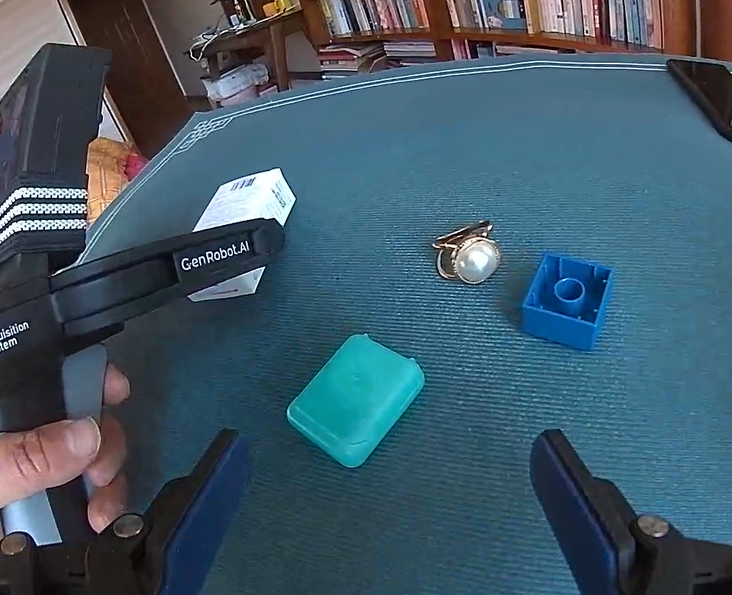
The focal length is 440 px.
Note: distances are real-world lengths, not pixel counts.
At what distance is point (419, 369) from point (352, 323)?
5.3 cm

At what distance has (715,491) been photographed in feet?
0.347

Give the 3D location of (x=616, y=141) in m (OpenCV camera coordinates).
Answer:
(0.172, -0.111, 0.256)

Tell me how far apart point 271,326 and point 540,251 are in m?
0.143

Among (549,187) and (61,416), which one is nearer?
(61,416)

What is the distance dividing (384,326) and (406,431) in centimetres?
5.6

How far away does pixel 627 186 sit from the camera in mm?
220

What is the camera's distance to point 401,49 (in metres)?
1.473

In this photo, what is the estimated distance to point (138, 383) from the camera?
0.756 feet

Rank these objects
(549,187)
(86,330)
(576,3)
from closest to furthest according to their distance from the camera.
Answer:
(86,330), (549,187), (576,3)

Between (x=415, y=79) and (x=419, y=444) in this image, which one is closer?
(x=419, y=444)

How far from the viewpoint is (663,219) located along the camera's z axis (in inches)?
7.63

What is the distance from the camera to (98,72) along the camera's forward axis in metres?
0.113

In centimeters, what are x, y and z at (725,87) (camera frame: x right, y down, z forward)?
(32.2, -19.9, 26.4)

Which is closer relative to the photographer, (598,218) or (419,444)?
(419,444)

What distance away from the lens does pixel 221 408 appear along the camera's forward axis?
20.0 cm

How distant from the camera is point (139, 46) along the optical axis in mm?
3787

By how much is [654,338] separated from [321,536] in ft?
0.509

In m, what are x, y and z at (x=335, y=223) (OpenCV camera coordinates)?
(-0.019, -0.047, 0.273)

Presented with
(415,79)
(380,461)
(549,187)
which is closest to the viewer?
(380,461)

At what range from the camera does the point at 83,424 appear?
0.113 metres

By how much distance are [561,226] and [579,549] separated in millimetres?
178

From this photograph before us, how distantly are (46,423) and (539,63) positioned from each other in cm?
48.2
